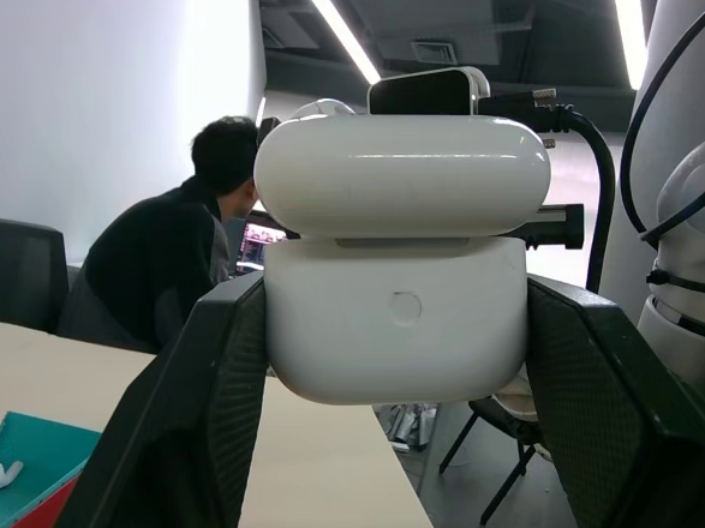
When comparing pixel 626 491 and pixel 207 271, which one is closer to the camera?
pixel 626 491

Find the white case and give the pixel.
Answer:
[399, 275]

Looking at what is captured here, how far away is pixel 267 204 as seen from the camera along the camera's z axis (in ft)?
0.283

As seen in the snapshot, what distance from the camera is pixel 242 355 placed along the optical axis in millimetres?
76

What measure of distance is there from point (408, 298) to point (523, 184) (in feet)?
0.094

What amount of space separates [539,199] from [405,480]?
45.5cm

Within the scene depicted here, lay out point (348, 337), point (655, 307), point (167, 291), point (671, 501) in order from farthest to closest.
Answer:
point (167, 291), point (655, 307), point (348, 337), point (671, 501)

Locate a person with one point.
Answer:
(169, 250)

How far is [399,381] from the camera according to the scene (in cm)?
8.8

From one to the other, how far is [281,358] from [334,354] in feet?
0.035

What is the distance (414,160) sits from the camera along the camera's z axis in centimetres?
8.0

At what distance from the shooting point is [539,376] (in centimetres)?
8.7

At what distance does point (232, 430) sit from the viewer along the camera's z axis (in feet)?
0.228

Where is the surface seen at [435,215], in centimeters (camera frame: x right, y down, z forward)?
(1.4, -0.8, 8.2)

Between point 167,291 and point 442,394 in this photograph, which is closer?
point 442,394

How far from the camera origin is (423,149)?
80 mm

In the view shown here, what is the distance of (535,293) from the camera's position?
92 millimetres

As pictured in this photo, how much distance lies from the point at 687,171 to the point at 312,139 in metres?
0.270

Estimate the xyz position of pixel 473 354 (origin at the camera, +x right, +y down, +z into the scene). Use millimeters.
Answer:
(23, 17, 88)
